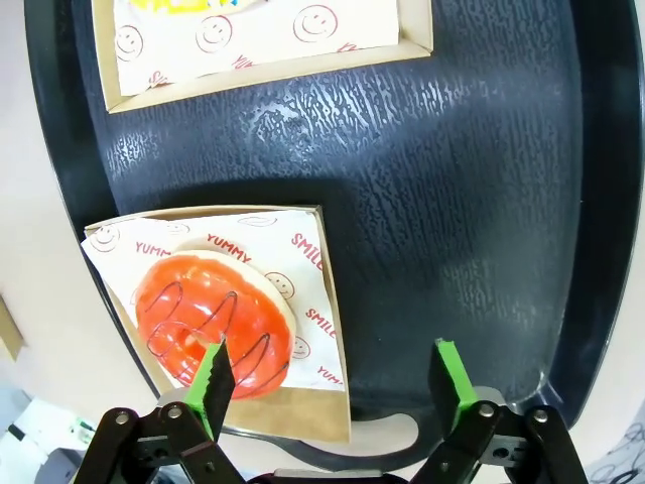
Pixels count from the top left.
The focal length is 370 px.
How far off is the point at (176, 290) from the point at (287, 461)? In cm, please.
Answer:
21.6
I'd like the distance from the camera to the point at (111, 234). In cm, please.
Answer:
14.9
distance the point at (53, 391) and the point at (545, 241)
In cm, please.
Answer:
56.0
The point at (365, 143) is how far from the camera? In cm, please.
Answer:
14.9
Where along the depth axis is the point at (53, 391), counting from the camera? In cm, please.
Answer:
37.3
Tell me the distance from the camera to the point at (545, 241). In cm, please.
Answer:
14.9
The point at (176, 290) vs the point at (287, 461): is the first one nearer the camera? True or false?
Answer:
True.
